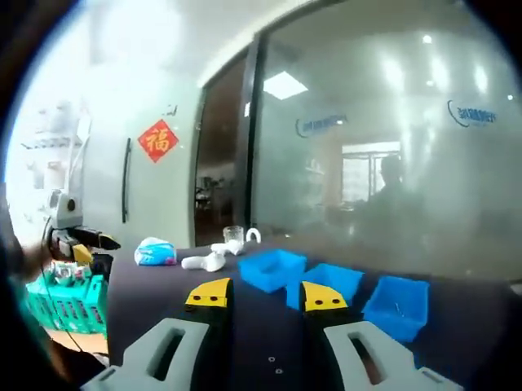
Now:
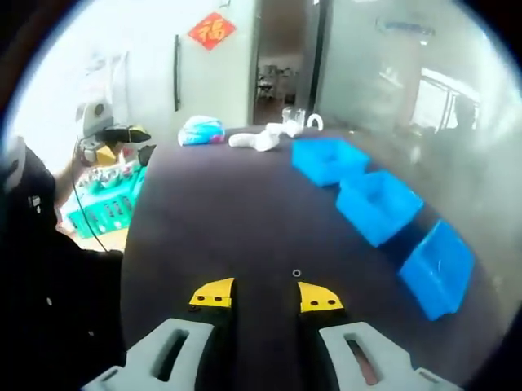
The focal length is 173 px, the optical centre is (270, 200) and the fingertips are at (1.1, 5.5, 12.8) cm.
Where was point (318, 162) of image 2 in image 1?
[263, 272]
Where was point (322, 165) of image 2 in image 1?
[267, 274]
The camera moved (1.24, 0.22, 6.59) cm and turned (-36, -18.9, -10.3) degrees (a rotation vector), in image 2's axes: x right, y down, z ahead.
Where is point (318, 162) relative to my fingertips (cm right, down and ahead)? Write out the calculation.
In image 1: (263, 272)
Lens distortion: small
Corrected for the turn = (263, 272) rotated by (36, 18.9, 10.3) degrees = (319, 162)
Parallax in x = 319 − 318 = 1 px, too small to triangulate
Estimated depth ≈ 32.4 cm
Right of the camera ≈ 9.4 cm
Down from the camera ≈ -7.5 cm
Offset = (right, down, depth) − fingertips = (9.4, -7.5, 32.4) − (1.1, 5.5, 12.8) = (8.3, -13.0, 19.6) cm
Would closing now pinch that exact spot? no
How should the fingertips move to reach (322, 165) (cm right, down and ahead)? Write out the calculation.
In image 1: (267, 274)
Lens distortion: small
Corrected for the turn = (267, 274) rotated by (36, 18.9, 10.3) degrees = (323, 165)
Parallax in x = 323 − 322 = 1 px, too small to triangulate
Estimated depth ≈ 31.7 cm
Right of the camera ≈ 10.0 cm
Down from the camera ≈ -6.7 cm
Offset = (right, down, depth) − fingertips = (10.0, -6.7, 31.7) − (1.1, 5.5, 12.8) = (8.9, -12.2, 18.9) cm
Would closing now pinch that exact spot? no
